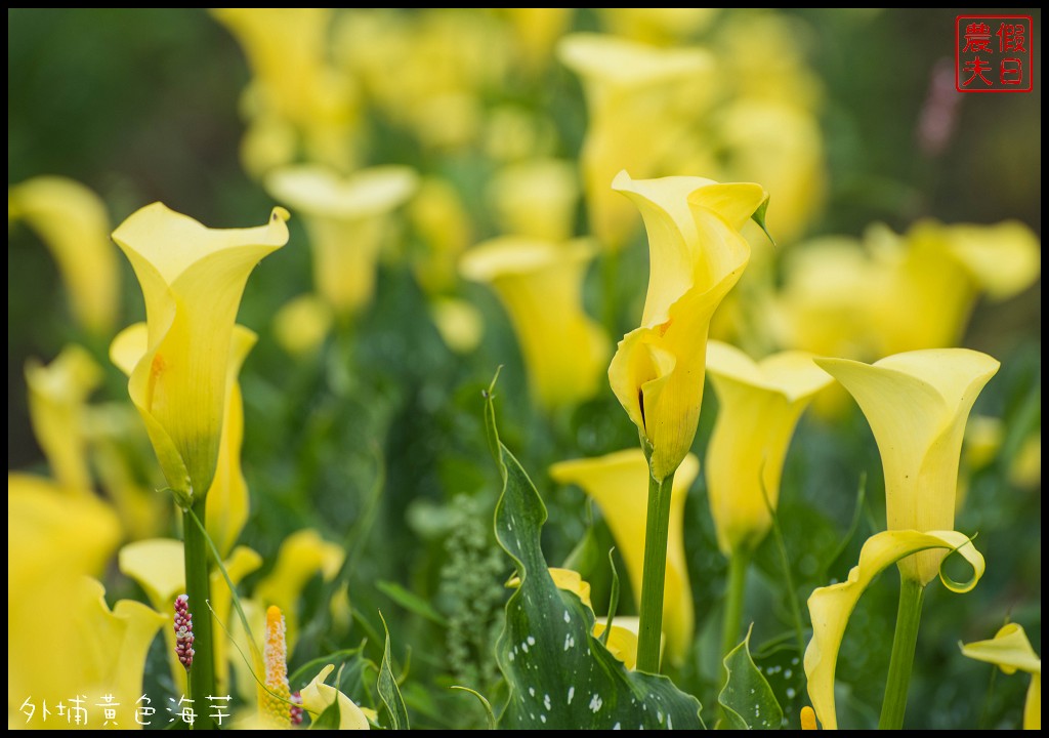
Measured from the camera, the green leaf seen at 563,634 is 57.3 cm away.
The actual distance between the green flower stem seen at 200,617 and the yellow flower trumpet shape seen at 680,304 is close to 20.6 cm.
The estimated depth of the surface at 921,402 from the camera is 55.8 cm.
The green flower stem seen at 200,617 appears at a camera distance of 57.6 cm.
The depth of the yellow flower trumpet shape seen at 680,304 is 53.5 cm.
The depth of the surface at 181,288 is 56.3 cm.
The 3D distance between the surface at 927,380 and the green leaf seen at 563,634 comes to 15.6 cm.
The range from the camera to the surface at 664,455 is 55.5 cm.
